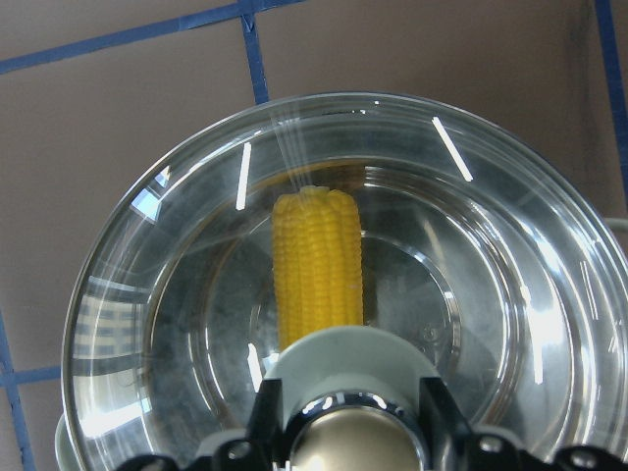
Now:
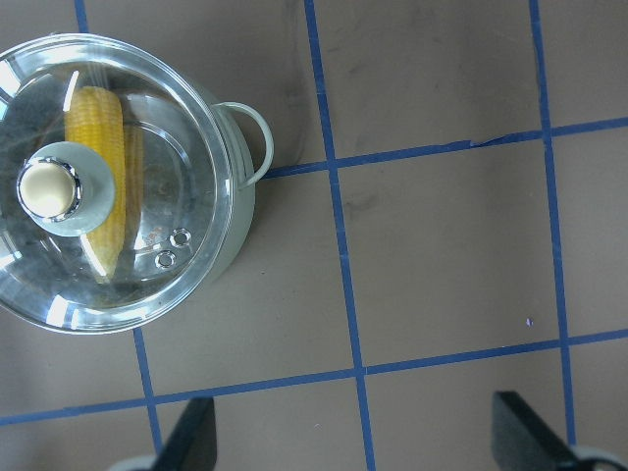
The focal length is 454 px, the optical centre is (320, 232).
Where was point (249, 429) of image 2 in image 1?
out of view
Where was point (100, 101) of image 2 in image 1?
[340, 215]
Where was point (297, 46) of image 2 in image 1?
[589, 96]
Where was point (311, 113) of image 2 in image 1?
[612, 196]
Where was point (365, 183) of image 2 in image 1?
out of view
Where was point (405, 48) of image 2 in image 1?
out of view
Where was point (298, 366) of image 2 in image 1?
out of view
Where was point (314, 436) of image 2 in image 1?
out of view
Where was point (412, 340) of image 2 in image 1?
out of view
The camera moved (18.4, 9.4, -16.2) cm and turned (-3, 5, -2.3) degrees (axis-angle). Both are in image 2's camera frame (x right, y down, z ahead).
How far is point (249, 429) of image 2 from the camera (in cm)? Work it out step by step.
In image 1: out of view, so can't triangulate
Depth by eye: about 52.8 cm
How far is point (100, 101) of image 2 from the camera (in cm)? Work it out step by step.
In image 1: (340, 215)
Lens distortion: small
Corrected for the turn = (340, 215) rotated by (3, -5, 2.3) degrees = (302, 191)
Disparity in x = 302 - 100 = 202 px
Pixels from centre = 302 - 320 = -18 px
Depth = (focal length * move right - pixels from centre * move ahead) / disparity = (454 * 18.4 - (-18) * (-16.2)) / 202 = (8353.6 - 291.6) / 202 = 8062 / 202 = 39.9 cm
